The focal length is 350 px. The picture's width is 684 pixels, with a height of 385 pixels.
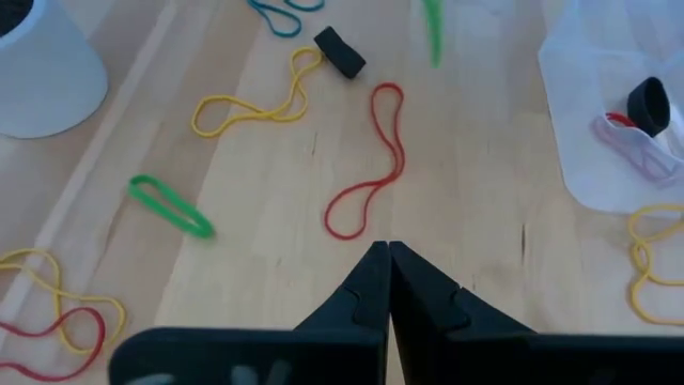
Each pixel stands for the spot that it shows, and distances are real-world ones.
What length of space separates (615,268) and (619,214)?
4.7 cm

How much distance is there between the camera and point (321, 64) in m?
0.309

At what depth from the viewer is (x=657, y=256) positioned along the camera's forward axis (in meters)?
0.253

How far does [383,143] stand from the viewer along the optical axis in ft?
0.913

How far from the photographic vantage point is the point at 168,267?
225 mm

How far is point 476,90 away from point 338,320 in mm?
300

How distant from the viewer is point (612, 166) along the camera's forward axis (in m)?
0.283

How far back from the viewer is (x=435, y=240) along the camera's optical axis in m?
0.246

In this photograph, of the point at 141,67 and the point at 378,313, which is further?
the point at 141,67

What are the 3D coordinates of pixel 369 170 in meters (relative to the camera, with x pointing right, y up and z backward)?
(0.019, 0.020, -0.267)

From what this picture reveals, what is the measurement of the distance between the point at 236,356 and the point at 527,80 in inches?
14.11

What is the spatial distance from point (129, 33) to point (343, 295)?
1.147 ft

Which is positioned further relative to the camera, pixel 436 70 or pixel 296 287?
pixel 436 70

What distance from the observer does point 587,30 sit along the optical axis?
0.357 metres

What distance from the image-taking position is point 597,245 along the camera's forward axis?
9.99 inches

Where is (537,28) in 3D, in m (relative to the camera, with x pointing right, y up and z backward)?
(0.197, 0.173, -0.352)

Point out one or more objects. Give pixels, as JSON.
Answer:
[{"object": "red band", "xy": [400, 160]}]

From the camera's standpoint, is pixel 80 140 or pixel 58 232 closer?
pixel 58 232
